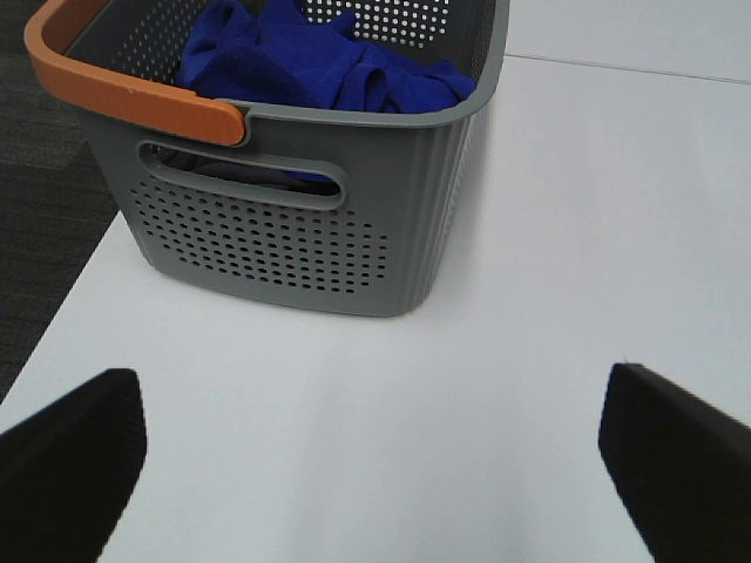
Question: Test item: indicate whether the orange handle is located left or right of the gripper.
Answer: left

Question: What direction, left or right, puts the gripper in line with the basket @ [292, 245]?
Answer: left

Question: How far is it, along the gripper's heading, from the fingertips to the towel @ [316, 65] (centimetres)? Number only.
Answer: 40.3

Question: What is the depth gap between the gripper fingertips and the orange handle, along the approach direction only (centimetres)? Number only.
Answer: 20.1

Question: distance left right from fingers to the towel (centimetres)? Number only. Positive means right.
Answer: -4.1

